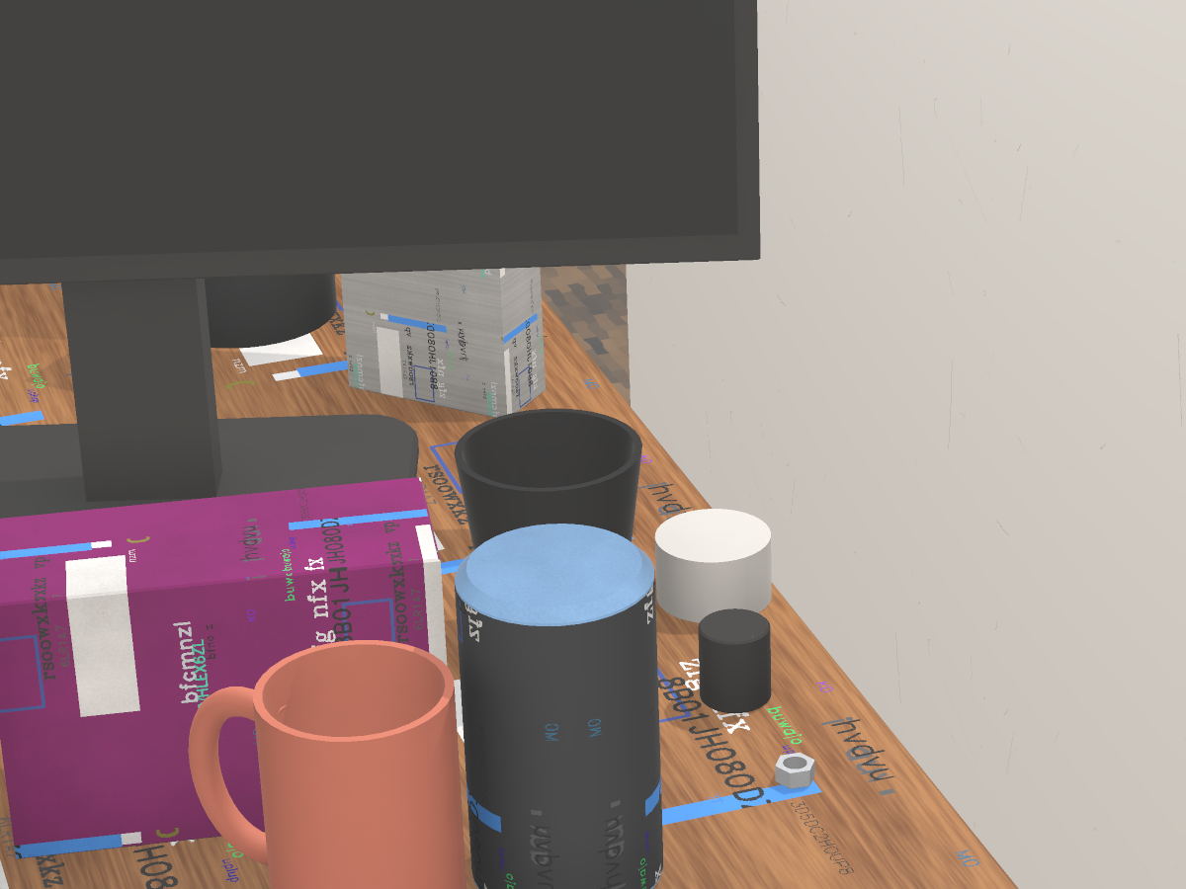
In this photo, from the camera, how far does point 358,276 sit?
1.472 meters

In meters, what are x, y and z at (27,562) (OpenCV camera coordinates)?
(-0.196, 0.041, 1.137)

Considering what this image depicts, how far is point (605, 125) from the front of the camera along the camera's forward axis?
130.0cm

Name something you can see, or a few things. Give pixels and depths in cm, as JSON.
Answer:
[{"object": "can", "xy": [560, 710], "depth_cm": 106.7}, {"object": "cap", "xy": [713, 563], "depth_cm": 127.9}]

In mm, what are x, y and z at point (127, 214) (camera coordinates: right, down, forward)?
(-187, -92, 1316)

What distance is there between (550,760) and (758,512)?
0.875 meters

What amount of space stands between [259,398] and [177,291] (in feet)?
0.521

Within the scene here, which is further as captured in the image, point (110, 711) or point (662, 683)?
point (662, 683)

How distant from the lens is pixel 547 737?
1072 millimetres

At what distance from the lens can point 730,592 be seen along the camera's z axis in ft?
4.216

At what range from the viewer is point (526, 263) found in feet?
4.351

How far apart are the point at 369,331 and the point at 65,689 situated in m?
0.386

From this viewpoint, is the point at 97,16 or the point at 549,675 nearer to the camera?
the point at 549,675

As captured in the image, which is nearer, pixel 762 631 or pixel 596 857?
pixel 596 857

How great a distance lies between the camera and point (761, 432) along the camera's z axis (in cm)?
191.0

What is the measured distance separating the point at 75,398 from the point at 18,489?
5.9cm

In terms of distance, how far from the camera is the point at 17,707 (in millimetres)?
1129

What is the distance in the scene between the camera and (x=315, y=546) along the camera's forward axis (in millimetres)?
1141
